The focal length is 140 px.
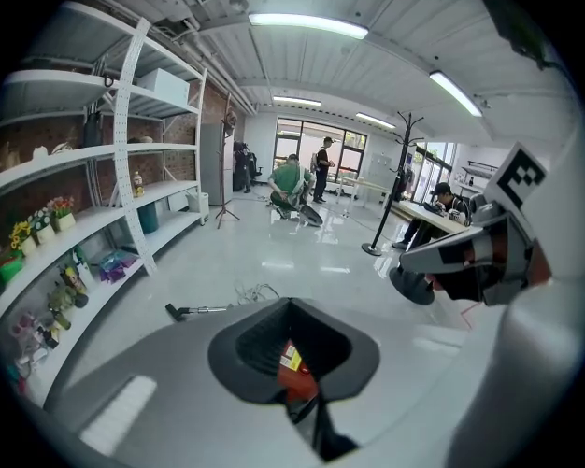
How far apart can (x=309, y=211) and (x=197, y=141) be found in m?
1.825

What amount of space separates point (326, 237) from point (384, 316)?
1192 millimetres

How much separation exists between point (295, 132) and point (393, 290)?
5.365 meters

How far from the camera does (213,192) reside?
2322mm

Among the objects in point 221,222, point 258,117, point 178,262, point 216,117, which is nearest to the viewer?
point 178,262

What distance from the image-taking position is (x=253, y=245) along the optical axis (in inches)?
59.20

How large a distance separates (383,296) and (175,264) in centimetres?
184.8

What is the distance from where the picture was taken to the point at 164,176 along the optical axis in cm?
142.8

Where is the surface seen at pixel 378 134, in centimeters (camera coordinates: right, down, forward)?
(316.5, -362.9, 409.2)

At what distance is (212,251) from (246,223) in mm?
751

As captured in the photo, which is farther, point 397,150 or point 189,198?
point 397,150

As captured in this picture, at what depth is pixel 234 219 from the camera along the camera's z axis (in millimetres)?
2033

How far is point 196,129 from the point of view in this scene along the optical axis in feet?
3.885

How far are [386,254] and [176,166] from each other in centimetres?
329.2

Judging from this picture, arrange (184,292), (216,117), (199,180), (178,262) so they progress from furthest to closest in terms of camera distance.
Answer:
1. (216,117)
2. (199,180)
3. (178,262)
4. (184,292)

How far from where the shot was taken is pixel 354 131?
163.94 inches

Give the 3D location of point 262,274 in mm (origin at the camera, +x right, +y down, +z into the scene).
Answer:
(-254, 337, 1142)

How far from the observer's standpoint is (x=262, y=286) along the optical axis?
1.025 m

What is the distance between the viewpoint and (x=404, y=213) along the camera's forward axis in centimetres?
374.4

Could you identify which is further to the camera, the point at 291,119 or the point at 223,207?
the point at 291,119

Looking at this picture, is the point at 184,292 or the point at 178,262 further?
the point at 178,262

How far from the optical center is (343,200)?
4.366 m

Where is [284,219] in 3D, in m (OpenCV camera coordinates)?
(-0.126, -0.223, 2.230)
